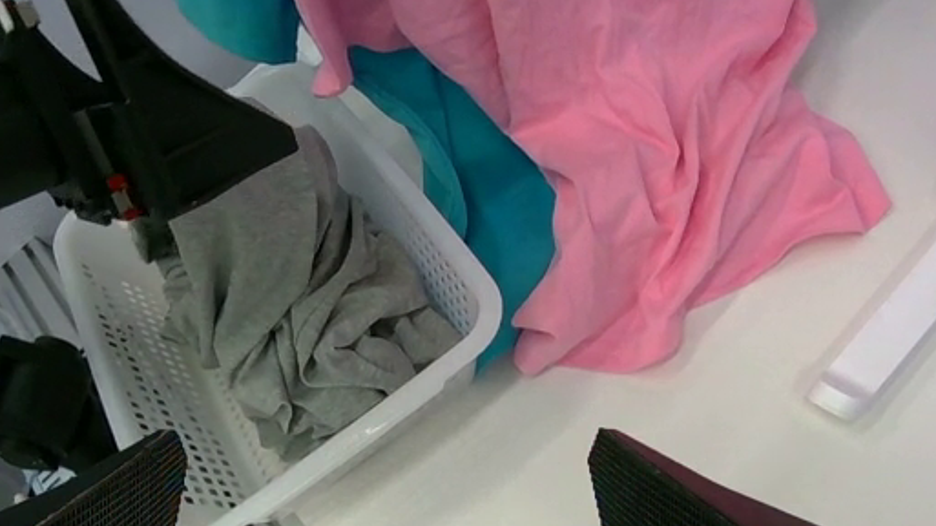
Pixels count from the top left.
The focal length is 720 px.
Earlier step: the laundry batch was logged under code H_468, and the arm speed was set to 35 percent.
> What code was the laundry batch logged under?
The laundry batch was logged under code H_468.
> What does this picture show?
It shows robot grippers around a white basket with grey fabric in it and pink and teal fabric next to it.
> My fingers vs the t-shirt located at <301, 318>: how far apart, left to right, in millimeters? Tell me briefly.
About 58 millimeters left.
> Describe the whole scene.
A white plastic basket with small holes in its sides holds a crumpled grey cloth, and a black robot gripper reaches in over it from the upper left. Pink and teal cloths lie beside the basket on a white surface. A white bar is at the right, and two dark gripper fingers show along the bottom edge.
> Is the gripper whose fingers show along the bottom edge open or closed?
It is open.
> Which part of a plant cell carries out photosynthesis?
The chloroplast
> Should the end effector go left or right so it's aligned with the white basket located at <466, 298>? Tell me briefly.
I'd say right.
